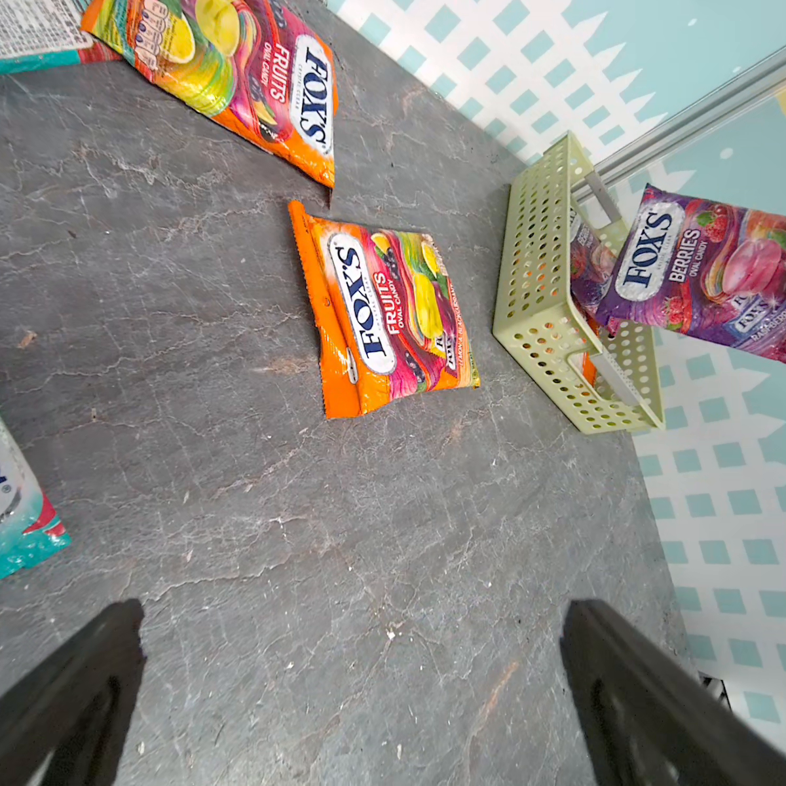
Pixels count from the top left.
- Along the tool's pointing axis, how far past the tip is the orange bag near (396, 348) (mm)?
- 228 mm
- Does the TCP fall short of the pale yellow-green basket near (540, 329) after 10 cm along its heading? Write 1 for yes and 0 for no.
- 1
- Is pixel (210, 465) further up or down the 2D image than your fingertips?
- Up
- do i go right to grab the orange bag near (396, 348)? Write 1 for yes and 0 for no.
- 1
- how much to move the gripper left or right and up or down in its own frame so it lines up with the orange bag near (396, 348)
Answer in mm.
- Right: 35 mm, down: 34 mm
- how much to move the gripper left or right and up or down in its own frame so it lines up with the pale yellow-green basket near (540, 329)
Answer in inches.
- Right: 7.1 in, down: 2.2 in
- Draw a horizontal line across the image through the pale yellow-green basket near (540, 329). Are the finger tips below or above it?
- Below
